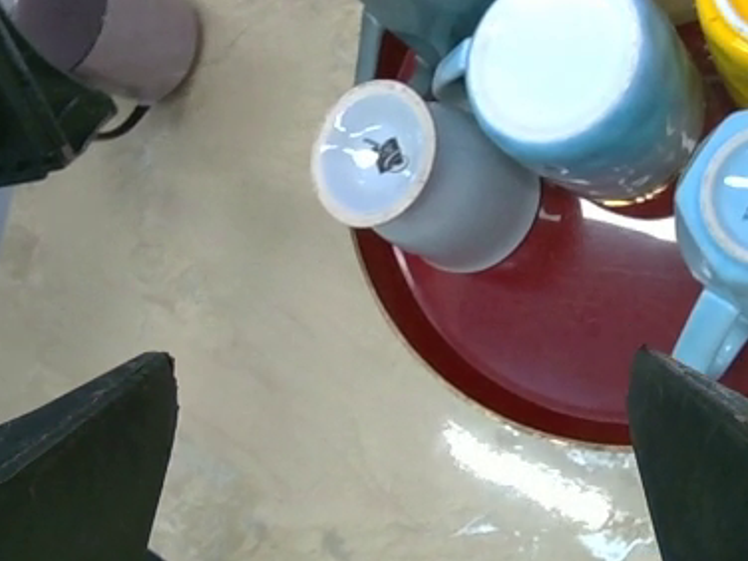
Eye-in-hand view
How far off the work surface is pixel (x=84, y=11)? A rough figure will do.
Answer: About 9 cm.
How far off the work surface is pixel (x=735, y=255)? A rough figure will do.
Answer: About 12 cm.
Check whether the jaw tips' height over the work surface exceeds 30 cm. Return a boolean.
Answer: False.
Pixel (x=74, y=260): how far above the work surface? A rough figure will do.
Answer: About 0 cm.
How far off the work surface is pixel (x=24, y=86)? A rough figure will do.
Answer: About 14 cm.
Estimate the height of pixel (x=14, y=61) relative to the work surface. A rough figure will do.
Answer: About 15 cm.
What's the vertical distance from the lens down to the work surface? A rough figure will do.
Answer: About 38 cm.
